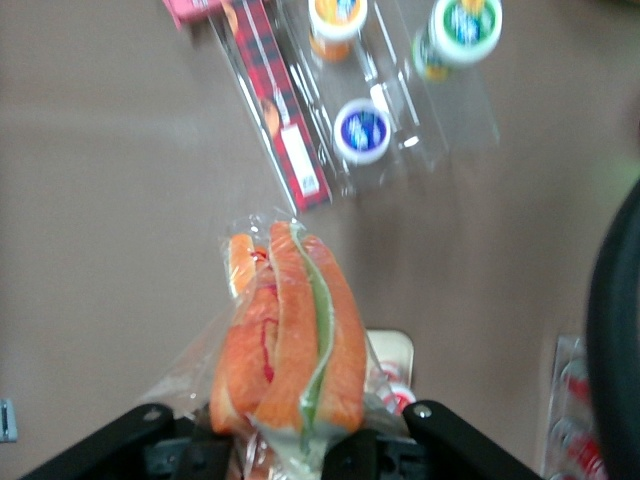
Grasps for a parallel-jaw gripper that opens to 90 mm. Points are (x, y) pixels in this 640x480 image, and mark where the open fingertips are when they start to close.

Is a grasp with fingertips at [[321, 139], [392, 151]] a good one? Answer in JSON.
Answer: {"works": true}

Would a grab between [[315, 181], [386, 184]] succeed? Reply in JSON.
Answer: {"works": false, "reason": "misses"}

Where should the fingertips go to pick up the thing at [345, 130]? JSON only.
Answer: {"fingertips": [[333, 106], [382, 165]]}

